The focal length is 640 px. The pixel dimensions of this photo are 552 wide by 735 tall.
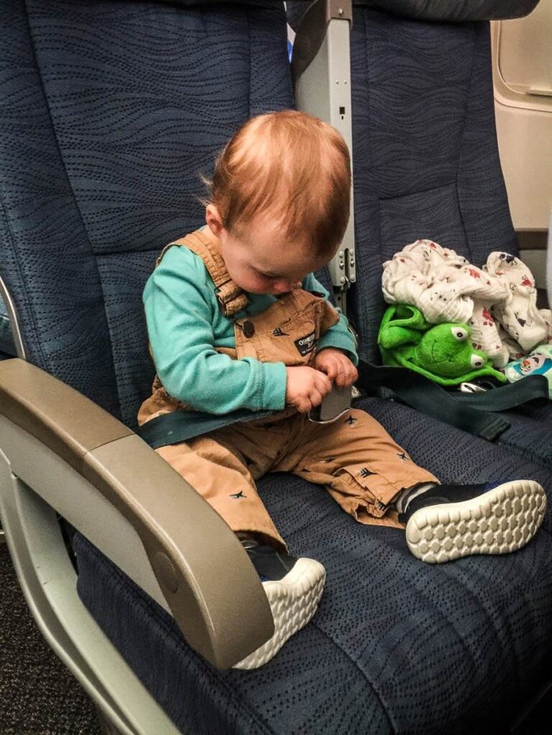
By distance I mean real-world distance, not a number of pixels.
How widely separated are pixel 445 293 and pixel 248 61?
1.93 ft

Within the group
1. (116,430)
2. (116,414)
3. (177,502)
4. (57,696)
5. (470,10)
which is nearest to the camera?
(177,502)

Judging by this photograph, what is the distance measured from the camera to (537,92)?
7.11ft

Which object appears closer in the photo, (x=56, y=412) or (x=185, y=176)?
(x=56, y=412)

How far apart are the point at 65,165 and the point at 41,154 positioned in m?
0.05

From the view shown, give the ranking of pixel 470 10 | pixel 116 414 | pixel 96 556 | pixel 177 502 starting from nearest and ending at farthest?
1. pixel 177 502
2. pixel 96 556
3. pixel 116 414
4. pixel 470 10

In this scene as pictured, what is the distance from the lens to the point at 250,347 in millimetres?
984

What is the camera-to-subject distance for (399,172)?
1.48 meters

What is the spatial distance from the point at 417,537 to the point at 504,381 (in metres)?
0.67

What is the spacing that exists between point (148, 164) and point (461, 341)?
0.70 metres

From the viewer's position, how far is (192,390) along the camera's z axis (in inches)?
35.1

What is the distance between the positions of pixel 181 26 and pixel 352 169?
1.49ft

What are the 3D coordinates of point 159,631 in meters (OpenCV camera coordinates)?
(-0.14, 0.31, 0.75)

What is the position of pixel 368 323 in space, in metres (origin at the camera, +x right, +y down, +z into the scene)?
(0.20, -0.10, 1.41)

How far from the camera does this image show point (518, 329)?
1428mm

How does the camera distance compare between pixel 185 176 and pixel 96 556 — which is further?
pixel 185 176

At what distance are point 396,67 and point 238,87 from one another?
47cm

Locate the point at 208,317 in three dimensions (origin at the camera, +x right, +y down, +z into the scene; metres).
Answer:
(-0.10, -0.07, 0.96)

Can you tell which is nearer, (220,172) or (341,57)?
(220,172)

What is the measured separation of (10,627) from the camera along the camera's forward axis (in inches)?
53.6

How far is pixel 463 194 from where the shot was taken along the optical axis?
1.62 metres

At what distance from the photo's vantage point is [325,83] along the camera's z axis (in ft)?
4.18

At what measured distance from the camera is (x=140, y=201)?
1.05 m
